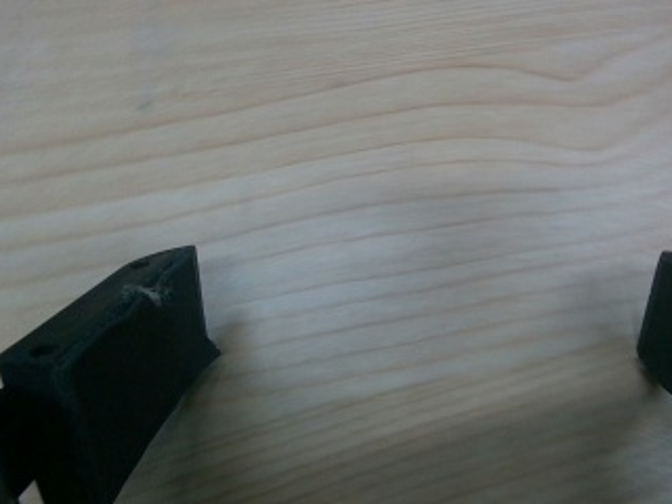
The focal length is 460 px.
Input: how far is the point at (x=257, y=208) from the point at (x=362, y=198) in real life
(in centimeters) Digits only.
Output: 2.7
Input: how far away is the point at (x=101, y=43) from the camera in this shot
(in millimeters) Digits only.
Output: 151
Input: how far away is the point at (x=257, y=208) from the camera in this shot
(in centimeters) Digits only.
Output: 11.8
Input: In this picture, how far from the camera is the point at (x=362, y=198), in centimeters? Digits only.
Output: 11.6
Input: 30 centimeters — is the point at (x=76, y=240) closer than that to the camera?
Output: Yes
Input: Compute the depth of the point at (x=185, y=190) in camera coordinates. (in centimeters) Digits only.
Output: 12.3
